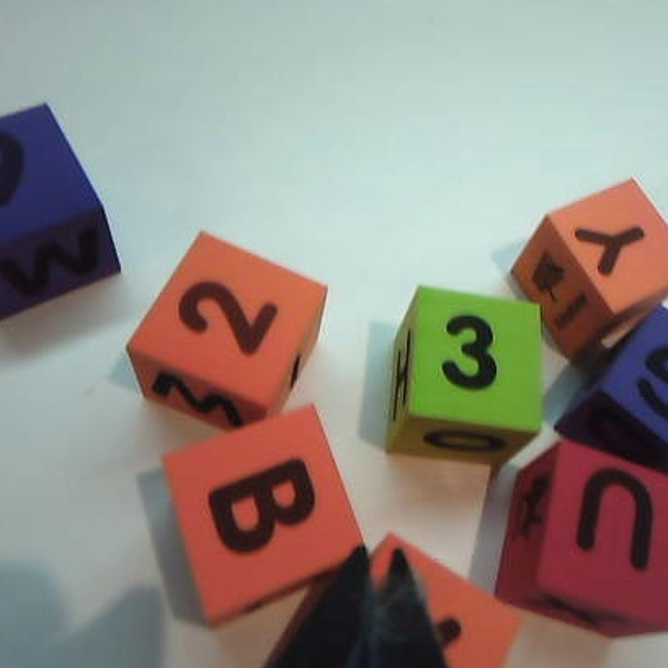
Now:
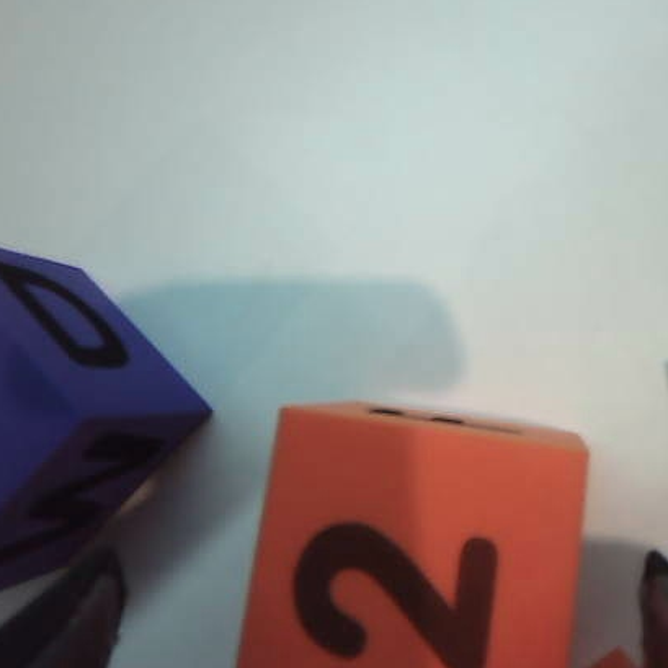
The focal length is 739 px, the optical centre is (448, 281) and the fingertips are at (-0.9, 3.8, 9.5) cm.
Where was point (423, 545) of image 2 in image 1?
[245, 297]
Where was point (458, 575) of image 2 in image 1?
[257, 314]
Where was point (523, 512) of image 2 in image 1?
[293, 300]
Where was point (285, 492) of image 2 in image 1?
[187, 265]
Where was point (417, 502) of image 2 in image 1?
[248, 282]
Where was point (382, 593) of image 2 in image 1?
[220, 311]
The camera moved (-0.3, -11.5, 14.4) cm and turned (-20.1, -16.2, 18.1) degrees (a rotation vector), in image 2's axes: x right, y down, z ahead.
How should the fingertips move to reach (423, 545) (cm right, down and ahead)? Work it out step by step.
Match in image 1: (245, 297)
Lens distortion: small
Corrected for the turn = (245, 297) rotated by (20.1, 16.2, -18.1) degrees = (427, 67)
Disparity in y = 67 − 545 = -478 px
Pixels from centre = 67 − 281 = -214 px
Depth = (focal length × move down − pixels from centre × move ahead) / disparity = (739 × (-11.5) − (-214) × 14.4) / (-478) = (-8498.5 − (-3081.6)) / (-478) = -5416.9 / (-478) = 11.3 cm
Right of the camera = (x − centre x) × depth / focal length = (423 − 448) × 11.3 / 739 = -0.4 cm
Down from the camera = (y − centre y) × depth / focal length = (545 − 281) × 11.3 / 739 = 4.0 cm
Offset = (right, down, depth) − fingertips = (-0.4, 4.0, 11.3) − (-0.9, 3.8, 9.5) = (0.5, 0.2, 1.8) cm
Between the fingers? maybe
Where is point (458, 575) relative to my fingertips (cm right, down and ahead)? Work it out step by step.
Match in image 1: (257, 314)
Lens distortion: small
Corrected for the turn = (257, 314) rotated by (20.1, 16.2, -18.1) degrees = (444, 79)
Disparity in y = 79 − 575 = -496 px
Pixels from centre = 79 − 281 = -202 px
Depth = (focal length × move down − pixels from centre × move ahead) / disparity = (739 × (-11.5) − (-202) × 14.4) / (-496) = (-8498.5 − (-2908.8)) / (-496) = -5589.7 / (-496) = 11.3 cm
Right of the camera = (x − centre x) × depth / focal length = (458 − 448) × 11.3 / 739 = 0.2 cm
Down from the camera = (y − centre y) × depth / focal length = (575 − 281) × 11.3 / 739 = 4.5 cm
Offset = (right, down, depth) − fingertips = (0.2, 4.5, 11.3) − (-0.9, 3.8, 9.5) = (1.1, 0.7, 1.8) cm
Between the fingers? maybe
